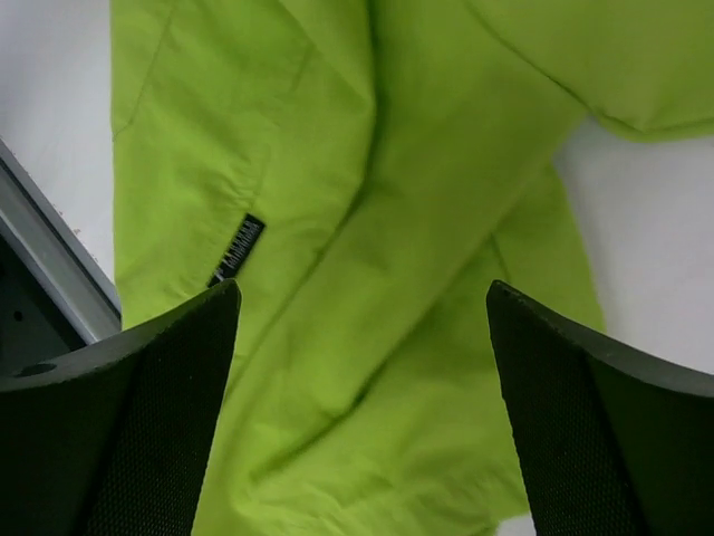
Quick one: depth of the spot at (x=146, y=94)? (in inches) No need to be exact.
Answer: about 8in
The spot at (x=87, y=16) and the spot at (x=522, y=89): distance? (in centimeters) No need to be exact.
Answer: about 23cm
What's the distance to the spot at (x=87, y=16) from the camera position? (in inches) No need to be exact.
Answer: about 9in
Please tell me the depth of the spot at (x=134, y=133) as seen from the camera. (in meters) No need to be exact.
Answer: about 0.21m
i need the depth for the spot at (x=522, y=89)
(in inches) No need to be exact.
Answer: about 7in
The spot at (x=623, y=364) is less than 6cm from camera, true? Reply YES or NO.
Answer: NO
